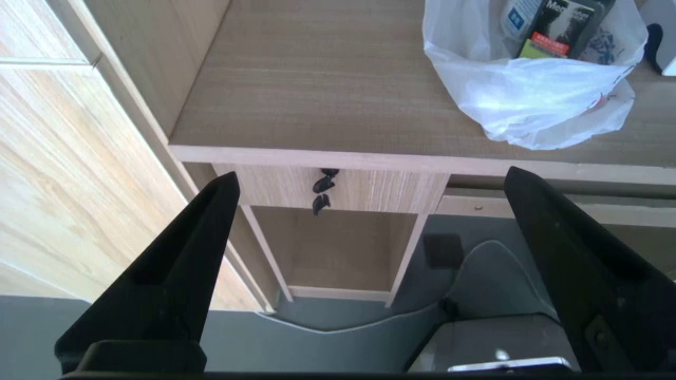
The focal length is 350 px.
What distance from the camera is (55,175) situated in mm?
413

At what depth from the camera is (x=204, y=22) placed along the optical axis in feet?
1.495

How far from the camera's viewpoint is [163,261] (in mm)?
90

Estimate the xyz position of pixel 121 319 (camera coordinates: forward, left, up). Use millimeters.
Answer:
(74, 46, -26)

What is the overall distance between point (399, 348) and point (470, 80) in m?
0.761

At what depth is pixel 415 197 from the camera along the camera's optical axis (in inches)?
18.32

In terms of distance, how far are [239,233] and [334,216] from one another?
0.419 meters

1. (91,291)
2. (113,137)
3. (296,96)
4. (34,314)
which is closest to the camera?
(113,137)

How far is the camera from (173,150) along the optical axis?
0.386 metres

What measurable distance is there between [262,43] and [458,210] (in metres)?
0.358

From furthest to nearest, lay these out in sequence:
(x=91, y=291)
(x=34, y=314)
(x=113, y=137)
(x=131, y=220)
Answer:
(x=34, y=314)
(x=91, y=291)
(x=131, y=220)
(x=113, y=137)

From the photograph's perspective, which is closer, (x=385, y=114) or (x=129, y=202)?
(x=385, y=114)

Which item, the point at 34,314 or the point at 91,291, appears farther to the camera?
the point at 34,314

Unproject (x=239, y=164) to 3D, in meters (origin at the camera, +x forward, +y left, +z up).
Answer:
(0.424, 0.120, 0.040)

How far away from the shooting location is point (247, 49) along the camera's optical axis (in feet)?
1.549

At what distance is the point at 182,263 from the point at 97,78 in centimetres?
28.5

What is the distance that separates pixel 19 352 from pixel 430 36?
127.9cm

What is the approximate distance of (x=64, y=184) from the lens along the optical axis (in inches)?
16.86

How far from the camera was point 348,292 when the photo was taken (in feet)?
3.005

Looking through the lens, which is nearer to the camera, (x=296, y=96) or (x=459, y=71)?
(x=459, y=71)

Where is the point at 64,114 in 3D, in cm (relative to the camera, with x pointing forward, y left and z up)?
(32.7, 25.8, 7.8)

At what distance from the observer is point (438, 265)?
1.026m

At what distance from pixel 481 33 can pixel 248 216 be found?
41.9 cm
